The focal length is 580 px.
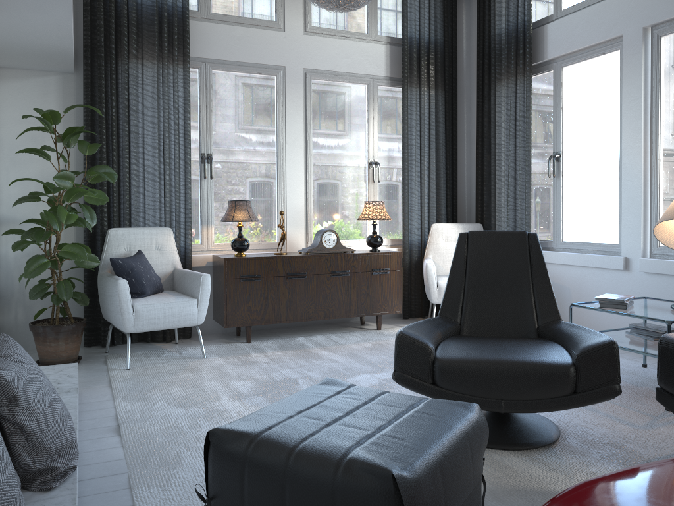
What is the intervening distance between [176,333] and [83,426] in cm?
159

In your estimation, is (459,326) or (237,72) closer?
(459,326)

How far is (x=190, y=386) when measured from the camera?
121 inches

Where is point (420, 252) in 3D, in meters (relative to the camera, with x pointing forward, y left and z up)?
(5.05, -0.73, -0.19)

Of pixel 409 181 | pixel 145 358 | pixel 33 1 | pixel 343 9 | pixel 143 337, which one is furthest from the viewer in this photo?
pixel 409 181

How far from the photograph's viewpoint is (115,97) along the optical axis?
4.03 m

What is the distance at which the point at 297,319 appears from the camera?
4214 millimetres

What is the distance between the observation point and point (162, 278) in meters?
4.02

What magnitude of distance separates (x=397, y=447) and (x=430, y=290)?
3202mm

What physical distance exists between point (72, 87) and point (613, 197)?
12.5 ft

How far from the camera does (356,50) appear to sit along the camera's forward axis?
4901 mm

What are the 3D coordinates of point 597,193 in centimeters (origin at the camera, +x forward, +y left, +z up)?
(415, -186, 26)

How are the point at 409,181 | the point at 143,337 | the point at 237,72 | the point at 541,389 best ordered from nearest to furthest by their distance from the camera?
the point at 541,389 → the point at 143,337 → the point at 237,72 → the point at 409,181

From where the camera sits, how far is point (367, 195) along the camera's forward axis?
498 centimetres

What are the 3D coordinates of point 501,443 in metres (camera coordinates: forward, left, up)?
(2.22, -0.63, -0.81)

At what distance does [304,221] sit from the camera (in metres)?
4.75

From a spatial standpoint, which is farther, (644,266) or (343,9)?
(644,266)

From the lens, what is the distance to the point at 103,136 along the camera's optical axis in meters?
3.97

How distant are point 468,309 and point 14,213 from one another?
306 centimetres

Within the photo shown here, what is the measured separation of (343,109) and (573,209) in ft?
6.53

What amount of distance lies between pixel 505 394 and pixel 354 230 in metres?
2.91

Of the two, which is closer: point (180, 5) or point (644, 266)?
point (644, 266)

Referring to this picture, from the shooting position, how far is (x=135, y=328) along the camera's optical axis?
344 centimetres
